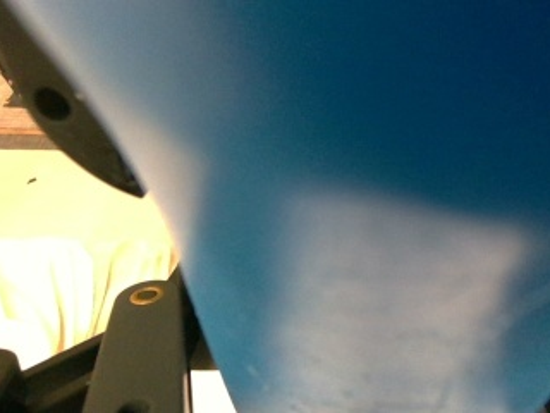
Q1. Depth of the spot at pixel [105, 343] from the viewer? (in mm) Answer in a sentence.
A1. From the viewpoint of this photo, the spot at pixel [105, 343] is 70 mm away.

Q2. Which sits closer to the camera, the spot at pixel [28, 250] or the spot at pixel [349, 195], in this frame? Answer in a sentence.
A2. Of the spot at pixel [28, 250] and the spot at pixel [349, 195], nearest the camera position is the spot at pixel [349, 195].

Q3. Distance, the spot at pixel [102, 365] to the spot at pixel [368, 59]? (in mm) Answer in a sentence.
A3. From the spot at pixel [102, 365] to the spot at pixel [368, 59] it is 63 mm.

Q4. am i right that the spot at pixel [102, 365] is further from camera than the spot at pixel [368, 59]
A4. Yes.

